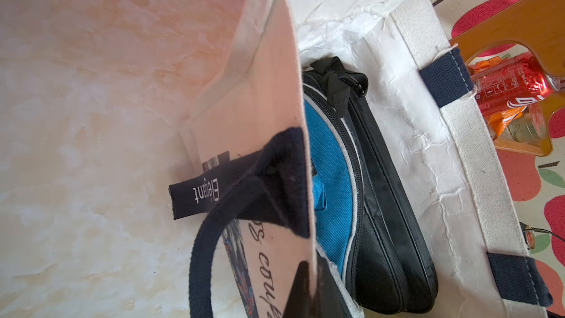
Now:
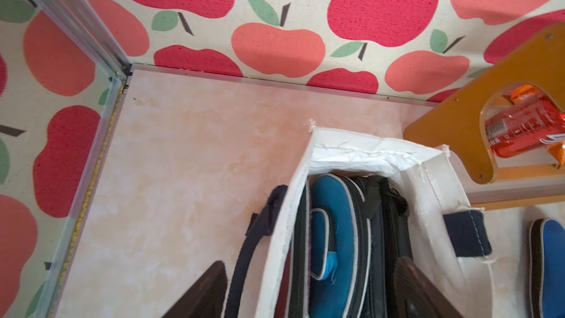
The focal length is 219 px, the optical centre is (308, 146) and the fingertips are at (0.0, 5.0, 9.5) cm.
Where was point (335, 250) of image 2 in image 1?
[316, 172]
